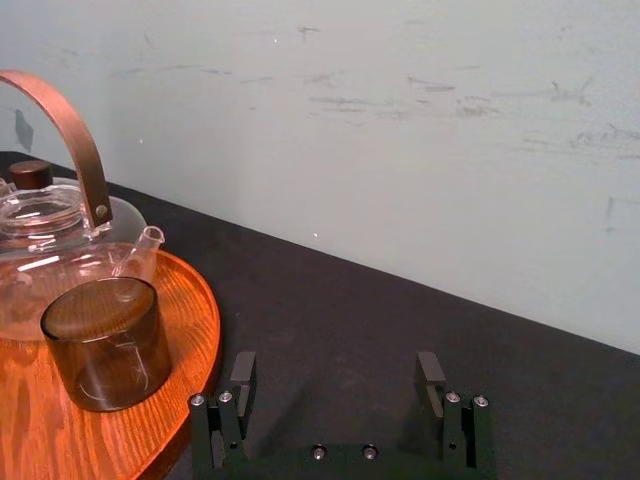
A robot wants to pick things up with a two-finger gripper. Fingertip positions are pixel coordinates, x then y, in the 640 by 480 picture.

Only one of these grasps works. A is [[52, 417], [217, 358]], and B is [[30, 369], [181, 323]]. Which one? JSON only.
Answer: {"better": "B", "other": "slips"}

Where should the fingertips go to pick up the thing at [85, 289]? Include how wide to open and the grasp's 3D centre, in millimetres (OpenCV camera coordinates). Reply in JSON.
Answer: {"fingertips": [[33, 369], [179, 322]], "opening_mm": 86, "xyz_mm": [-137, 64, 255]}

